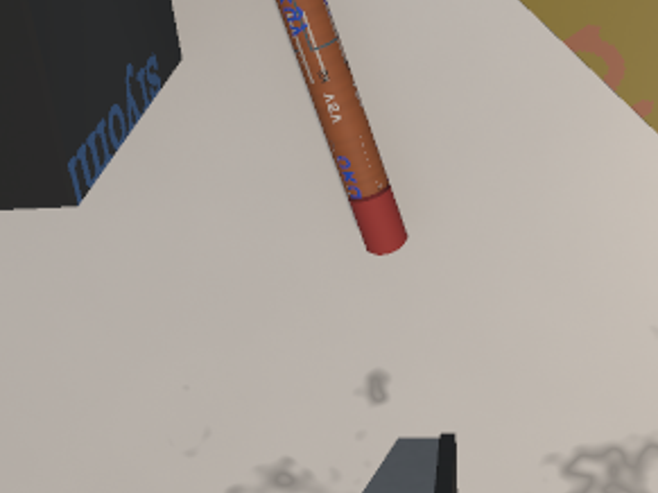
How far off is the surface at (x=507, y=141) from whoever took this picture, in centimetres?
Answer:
From the viewpoint of this photo, the surface at (x=507, y=141) is 26.7 cm away.
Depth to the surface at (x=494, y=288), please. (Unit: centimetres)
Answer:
The camera is separated from the surface at (x=494, y=288) by 28.4 cm.
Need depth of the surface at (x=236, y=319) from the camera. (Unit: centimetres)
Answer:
From where the picture was taken, the surface at (x=236, y=319) is about 29.7 cm away.
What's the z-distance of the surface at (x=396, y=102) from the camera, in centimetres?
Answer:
Judging by eye, the surface at (x=396, y=102) is 26.7 cm from the camera.
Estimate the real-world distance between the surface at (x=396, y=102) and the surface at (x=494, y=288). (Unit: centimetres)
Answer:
From the surface at (x=396, y=102) to the surface at (x=494, y=288) it is 4.7 cm.
